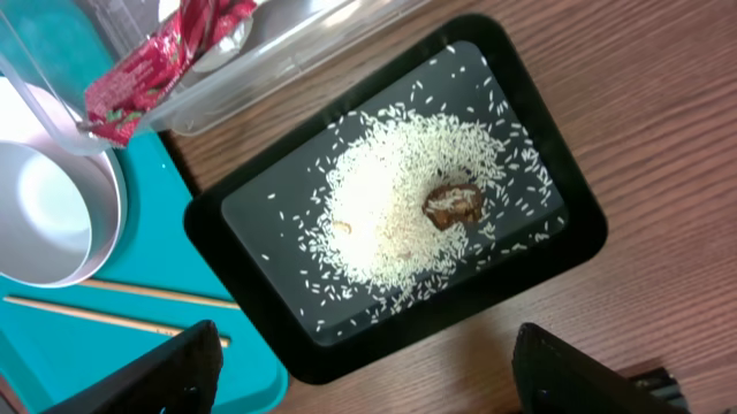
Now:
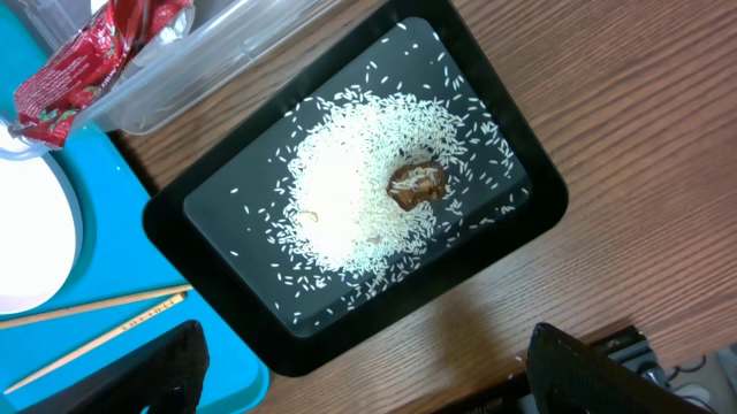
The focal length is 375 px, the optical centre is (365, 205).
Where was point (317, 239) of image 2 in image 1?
[347, 250]
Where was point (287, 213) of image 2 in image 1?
[321, 222]
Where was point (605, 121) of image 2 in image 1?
[649, 157]
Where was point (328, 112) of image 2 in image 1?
[371, 127]
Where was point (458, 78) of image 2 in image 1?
[503, 104]
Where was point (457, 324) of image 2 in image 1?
[480, 348]
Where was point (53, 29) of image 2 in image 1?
[119, 32]
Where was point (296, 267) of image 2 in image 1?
[324, 276]
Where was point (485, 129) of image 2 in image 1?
[525, 155]
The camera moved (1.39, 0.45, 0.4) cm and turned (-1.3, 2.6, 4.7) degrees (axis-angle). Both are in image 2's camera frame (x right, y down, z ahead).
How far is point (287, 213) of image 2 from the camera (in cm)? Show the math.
In image 1: (321, 222)
Lens distortion: small
With the camera's turn undone = (321, 222) rotated by (1.3, -2.6, -4.7) degrees = (305, 218)
Shift in x = 305 − 287 = 18 px
Pixels from centre = 305 − 365 = -60 px
Depth = (focal length × move right − pixels from centre × move ahead) / shift = (375 × 1.39 − (-60) × 0.4) / 18 = (521.25 − (-24)) / 18 = 545.25 / 18 = 30.3 cm
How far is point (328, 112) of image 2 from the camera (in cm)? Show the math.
In image 1: (371, 127)
Lens distortion: small
With the camera's turn undone = (371, 127) rotated by (1.3, -2.6, -4.7) degrees = (347, 118)
Shift in x = 347 − 328 = 19 px
Pixels from centre = 347 − 365 = -18 px
Depth = (focal length × move right − pixels from centre × move ahead) / shift = (375 × 1.39 − (-18) × 0.4) / 19 = (521.25 − (-7.2)) / 19 = 528.45 / 19 = 27.8 cm
